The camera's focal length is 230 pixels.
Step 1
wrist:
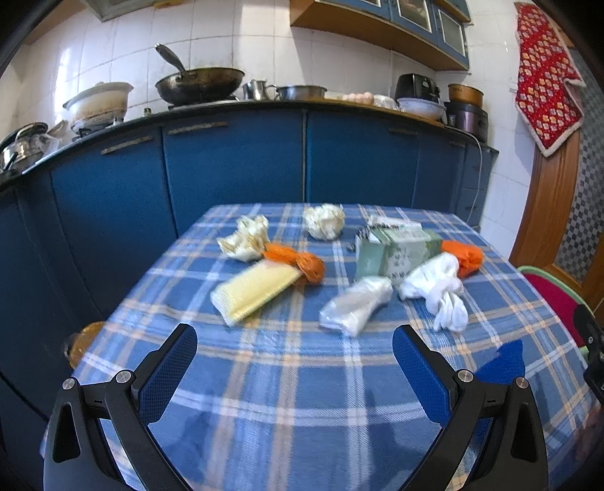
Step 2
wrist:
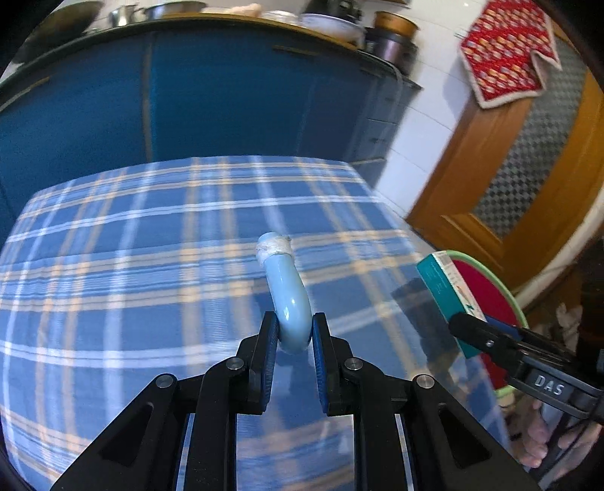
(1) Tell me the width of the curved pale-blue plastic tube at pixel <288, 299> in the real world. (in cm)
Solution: 1.8 centimetres
